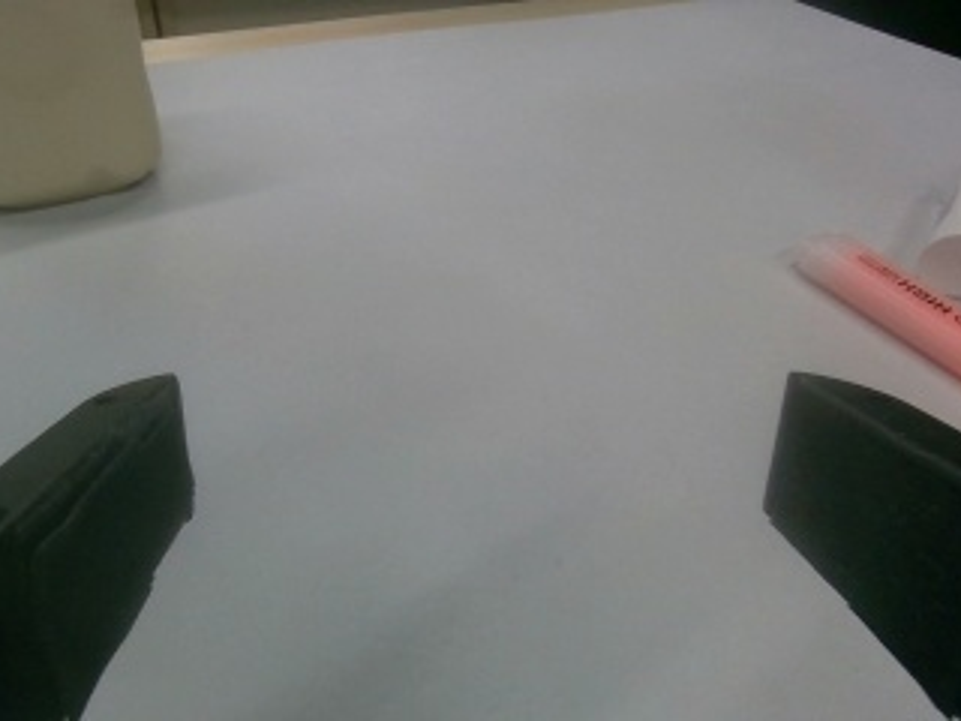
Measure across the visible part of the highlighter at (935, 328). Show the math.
Real size ≈ 2.2 cm
Edges: (920, 352), (954, 302)
Apparent size = sqrt((954 - 920)^2 + (352 - 302)^2) = 60 px
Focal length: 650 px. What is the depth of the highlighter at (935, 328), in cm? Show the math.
Depth = focal length * real size / apparent size = 650 * 2.2 / 60 = 23.8 cm
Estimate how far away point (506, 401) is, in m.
0.207
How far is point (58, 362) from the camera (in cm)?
20.6
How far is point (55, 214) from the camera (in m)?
0.264
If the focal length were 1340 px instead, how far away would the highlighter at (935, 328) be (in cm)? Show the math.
Depth = focal length * real size / apparent size = 1340 * 2.2 / 60 = 49.1 cm
